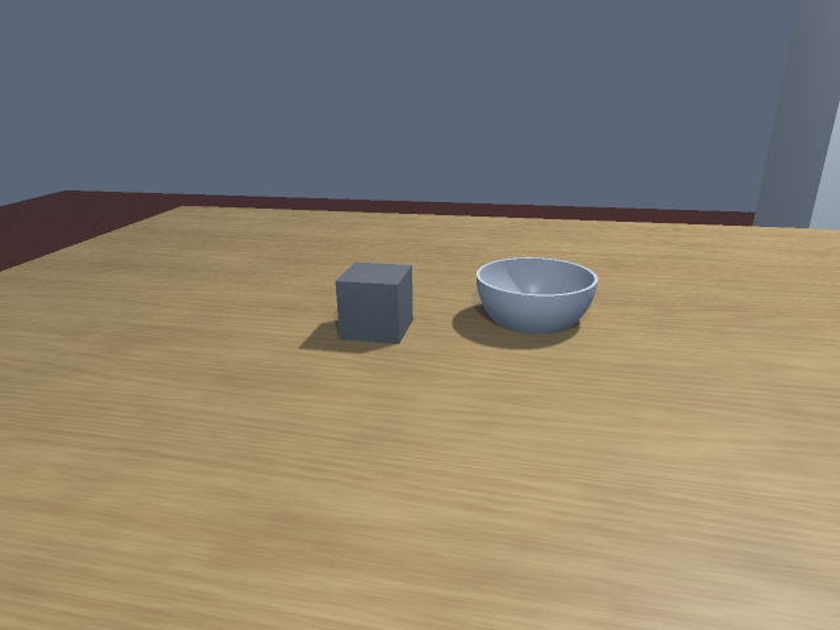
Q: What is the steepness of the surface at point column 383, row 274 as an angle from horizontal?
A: 0°
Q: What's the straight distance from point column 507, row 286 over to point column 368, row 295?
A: 13.1 centimeters
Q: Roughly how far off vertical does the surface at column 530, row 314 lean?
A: 18°
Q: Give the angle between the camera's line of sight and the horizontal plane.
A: 22°
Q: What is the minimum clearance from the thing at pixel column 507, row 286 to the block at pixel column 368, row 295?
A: 4.8 centimeters
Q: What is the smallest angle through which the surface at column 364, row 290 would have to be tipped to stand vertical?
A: 0°
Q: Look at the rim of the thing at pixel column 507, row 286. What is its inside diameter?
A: 8.4 centimeters
